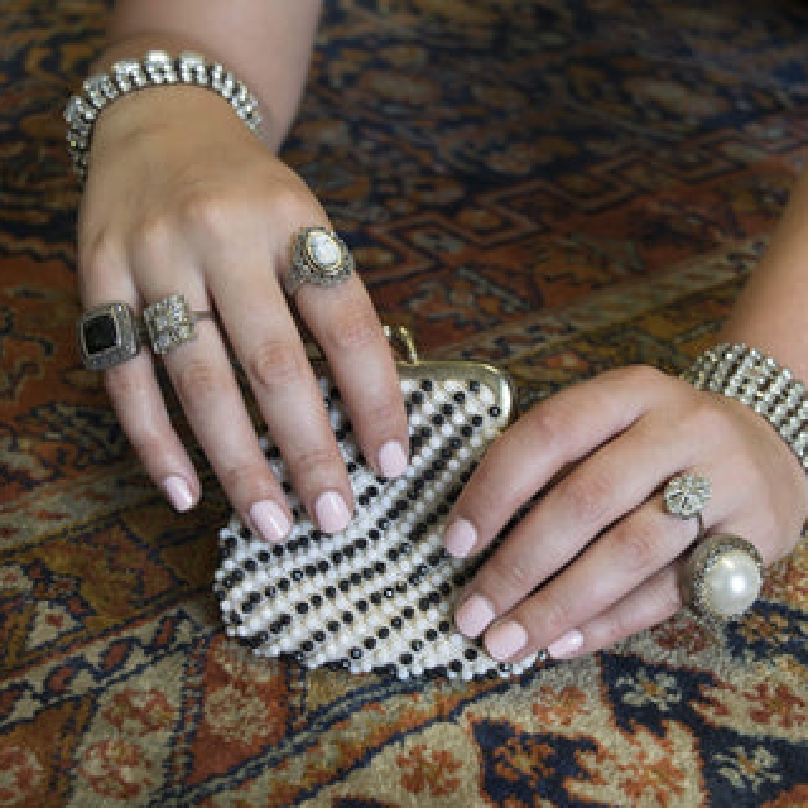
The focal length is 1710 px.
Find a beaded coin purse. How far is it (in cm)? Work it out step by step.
Pixel: (382, 544)
Opposite edges: (304, 662), (486, 364)
Apparent size = √((486 - 304)² + (662 - 364)²) = 349 px
Actual size ≈ 10.4 cm
Distance from the camera = focal length × actual size / apparent size = 1710 × 10.4 / 349 = 51.0 cm
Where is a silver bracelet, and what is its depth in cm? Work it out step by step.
Pixel: (147, 79)
Opposite edges: (64, 114), (238, 79)
Apparent size = √((238 - 64)² + (114 - 79)²) = 177 px
Actual size ≈ 6.0 cm
Distance from the camera = focal length × actual size / apparent size = 1710 × 6.0 / 177 = 58.0 cm
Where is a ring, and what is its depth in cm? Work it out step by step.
Pixel: (723, 576)
Opposite edges: (705, 617), (741, 539)
Apparent size = √((741 - 705)² + (617 - 539)²) = 86 px
Actual size ≈ 2.4 cm
Distance from the camera = focal length × actual size / apparent size = 1710 × 2.4 / 86 = 47.7 cm
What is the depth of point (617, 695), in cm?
50.6
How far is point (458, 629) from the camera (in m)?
0.501
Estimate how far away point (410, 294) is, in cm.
70.5
